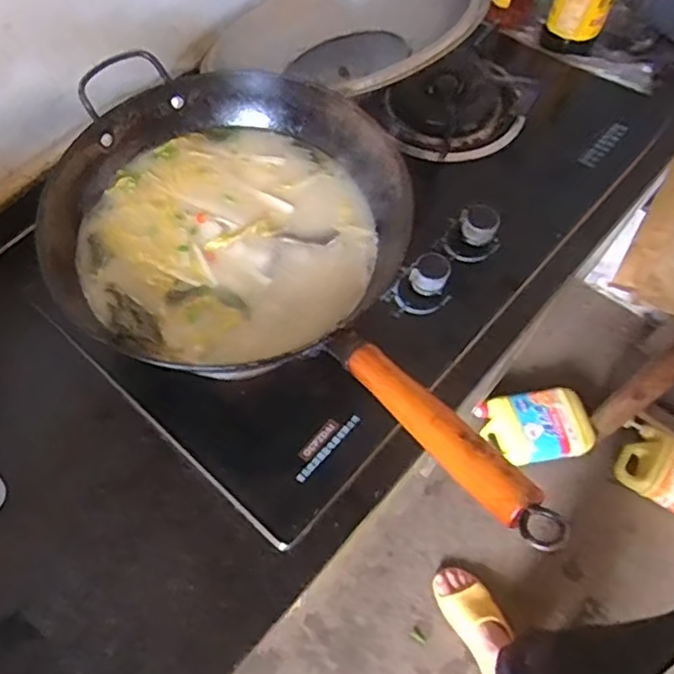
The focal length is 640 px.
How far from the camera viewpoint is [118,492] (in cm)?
61.4

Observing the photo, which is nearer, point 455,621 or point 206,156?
point 206,156

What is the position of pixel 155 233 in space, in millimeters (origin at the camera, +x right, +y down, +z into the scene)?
(-184, -104, 617)

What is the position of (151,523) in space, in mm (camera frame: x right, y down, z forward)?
(-183, 180, 603)

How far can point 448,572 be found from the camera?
130.7 cm

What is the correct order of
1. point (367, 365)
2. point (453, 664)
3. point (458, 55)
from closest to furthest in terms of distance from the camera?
point (367, 365) < point (458, 55) < point (453, 664)

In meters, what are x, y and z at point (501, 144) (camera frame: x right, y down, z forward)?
(0.200, -0.246, 0.844)

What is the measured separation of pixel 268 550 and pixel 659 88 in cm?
76.0

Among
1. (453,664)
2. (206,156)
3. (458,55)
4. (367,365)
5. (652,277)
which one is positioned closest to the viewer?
(367,365)

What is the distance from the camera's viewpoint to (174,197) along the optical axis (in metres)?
0.644

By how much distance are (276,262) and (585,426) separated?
1035 millimetres

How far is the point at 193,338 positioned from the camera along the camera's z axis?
0.567 m

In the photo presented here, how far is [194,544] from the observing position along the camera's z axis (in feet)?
1.957

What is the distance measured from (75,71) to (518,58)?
1.845ft

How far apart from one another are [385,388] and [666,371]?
2.797 ft

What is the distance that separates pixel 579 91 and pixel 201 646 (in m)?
0.800

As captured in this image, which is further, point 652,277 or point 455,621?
point 455,621

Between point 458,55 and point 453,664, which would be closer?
point 458,55

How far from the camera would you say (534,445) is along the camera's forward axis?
4.667 ft

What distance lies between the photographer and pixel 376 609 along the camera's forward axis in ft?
4.274

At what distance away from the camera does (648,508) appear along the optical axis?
1406 millimetres

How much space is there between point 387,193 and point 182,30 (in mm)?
386

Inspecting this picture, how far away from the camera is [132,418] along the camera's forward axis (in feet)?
2.112
